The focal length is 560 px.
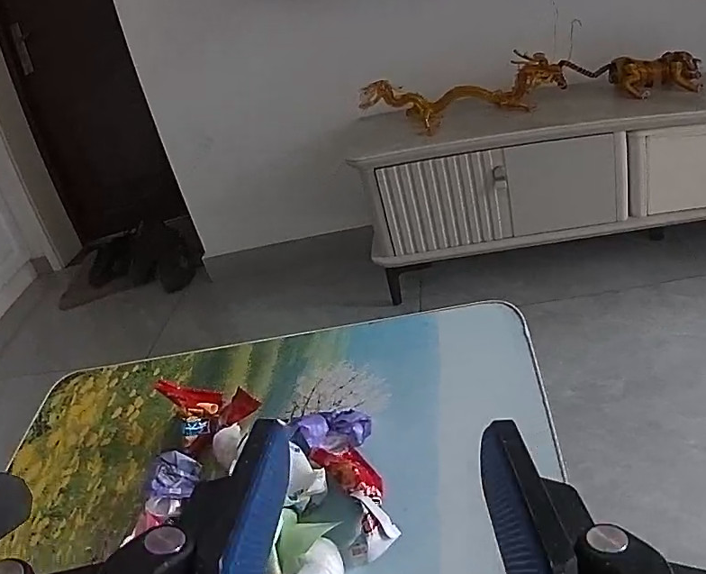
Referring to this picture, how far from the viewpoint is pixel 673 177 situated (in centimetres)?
115.7

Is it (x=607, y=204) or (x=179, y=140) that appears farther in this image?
(x=179, y=140)

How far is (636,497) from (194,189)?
4.737 ft

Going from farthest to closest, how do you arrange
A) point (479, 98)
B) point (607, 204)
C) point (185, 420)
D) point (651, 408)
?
point (479, 98) > point (607, 204) > point (651, 408) > point (185, 420)

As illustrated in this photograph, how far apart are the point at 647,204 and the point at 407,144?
23.83 inches

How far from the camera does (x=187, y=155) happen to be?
158.5 centimetres

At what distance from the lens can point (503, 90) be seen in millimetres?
1329

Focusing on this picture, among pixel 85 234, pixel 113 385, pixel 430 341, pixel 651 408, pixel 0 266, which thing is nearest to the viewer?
pixel 430 341

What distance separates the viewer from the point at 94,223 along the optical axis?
244.3 centimetres

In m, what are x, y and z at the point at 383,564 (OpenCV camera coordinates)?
(0.019, 0.192, 0.351)

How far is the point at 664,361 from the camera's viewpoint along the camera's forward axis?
101.0 cm

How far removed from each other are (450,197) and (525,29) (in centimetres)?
49.8

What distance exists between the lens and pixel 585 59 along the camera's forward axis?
50.25 inches

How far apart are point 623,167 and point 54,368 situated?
1771 millimetres

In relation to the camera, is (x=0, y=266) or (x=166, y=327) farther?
(x=0, y=266)

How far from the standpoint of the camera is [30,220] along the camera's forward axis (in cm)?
222.3

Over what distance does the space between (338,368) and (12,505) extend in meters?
0.40

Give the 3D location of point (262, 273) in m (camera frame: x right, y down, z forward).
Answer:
(-0.289, -0.043, 1.757)

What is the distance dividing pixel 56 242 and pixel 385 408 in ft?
7.71

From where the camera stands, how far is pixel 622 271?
4.236 feet

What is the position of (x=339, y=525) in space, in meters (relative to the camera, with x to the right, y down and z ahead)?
(-0.011, 0.178, 0.388)

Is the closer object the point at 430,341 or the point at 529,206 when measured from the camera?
the point at 430,341

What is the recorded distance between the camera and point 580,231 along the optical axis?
1260mm
